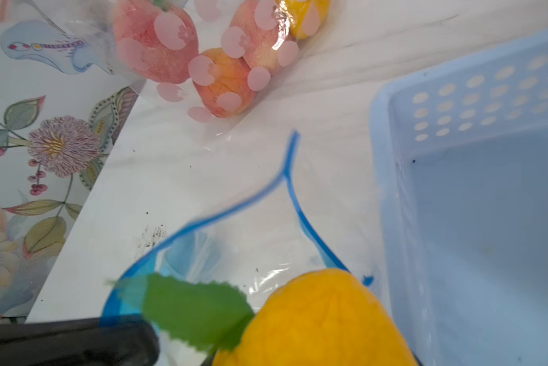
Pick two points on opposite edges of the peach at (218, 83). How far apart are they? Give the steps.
Actual size: about 5.2 cm
Edge pixels: (199, 94), (249, 68)
Apparent size = sqrt((249 - 199)^2 + (94 - 68)^2) = 56 px
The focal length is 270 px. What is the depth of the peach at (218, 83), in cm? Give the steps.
Depth = focal length * actual size / apparent size = 270 * 5.2 / 56 = 25.1 cm
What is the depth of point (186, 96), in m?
0.257
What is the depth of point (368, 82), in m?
0.254
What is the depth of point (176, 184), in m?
0.332
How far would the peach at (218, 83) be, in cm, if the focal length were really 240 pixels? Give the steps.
Depth = focal length * actual size / apparent size = 240 * 5.2 / 56 = 22.3 cm
